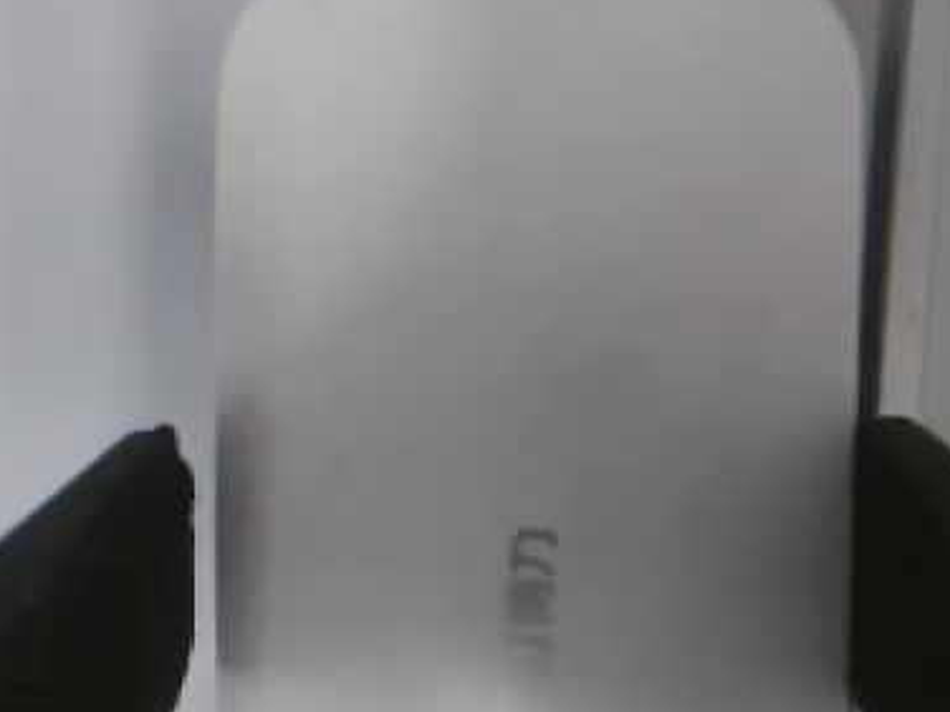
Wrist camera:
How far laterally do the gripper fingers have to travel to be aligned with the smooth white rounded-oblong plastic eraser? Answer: 0.003 meters right
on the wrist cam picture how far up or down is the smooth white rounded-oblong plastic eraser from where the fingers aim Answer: 0.009 meters up
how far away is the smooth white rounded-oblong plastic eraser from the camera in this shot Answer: 0.115 meters
